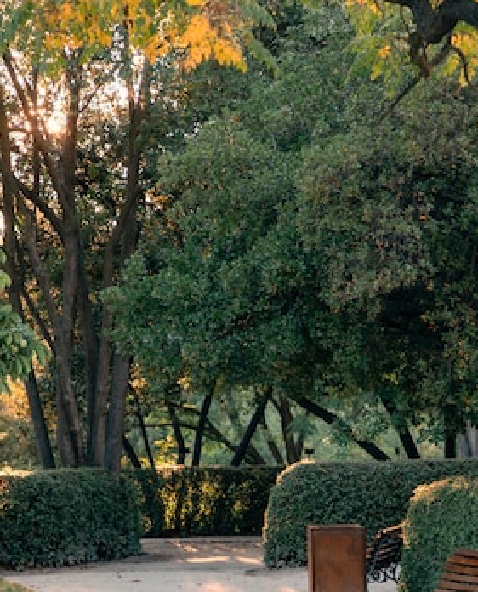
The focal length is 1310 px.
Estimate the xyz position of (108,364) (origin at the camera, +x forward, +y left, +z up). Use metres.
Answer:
(24.90, 2.48, -1.30)

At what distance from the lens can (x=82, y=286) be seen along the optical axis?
2495 cm

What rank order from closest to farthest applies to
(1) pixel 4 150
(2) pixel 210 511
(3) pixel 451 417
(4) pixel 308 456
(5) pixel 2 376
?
(5) pixel 2 376 → (3) pixel 451 417 → (1) pixel 4 150 → (2) pixel 210 511 → (4) pixel 308 456

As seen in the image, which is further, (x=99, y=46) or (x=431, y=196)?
(x=431, y=196)

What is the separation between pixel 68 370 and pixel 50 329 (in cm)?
305

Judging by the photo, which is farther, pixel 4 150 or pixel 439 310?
pixel 4 150

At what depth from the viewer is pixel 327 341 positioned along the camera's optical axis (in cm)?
1582

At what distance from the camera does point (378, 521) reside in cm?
2026

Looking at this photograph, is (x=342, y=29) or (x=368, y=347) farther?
(x=342, y=29)

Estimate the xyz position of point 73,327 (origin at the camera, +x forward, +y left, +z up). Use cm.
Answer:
(2590, 324, -62)

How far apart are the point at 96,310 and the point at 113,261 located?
1.89 meters

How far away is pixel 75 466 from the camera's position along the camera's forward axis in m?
24.5

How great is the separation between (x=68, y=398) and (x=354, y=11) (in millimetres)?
15081

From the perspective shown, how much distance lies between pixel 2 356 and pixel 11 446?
24.0 metres

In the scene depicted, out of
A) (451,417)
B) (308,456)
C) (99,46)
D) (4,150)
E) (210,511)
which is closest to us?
(99,46)

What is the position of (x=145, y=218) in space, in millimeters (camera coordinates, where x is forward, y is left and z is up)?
(25381, 1809, 1500)

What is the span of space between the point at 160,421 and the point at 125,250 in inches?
472

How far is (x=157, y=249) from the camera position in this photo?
2239 cm

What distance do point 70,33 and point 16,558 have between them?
14.2m

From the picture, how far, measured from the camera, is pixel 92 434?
2482 centimetres

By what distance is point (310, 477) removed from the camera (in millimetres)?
20183

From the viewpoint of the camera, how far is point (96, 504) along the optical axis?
2254cm

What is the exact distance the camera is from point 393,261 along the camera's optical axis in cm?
1305
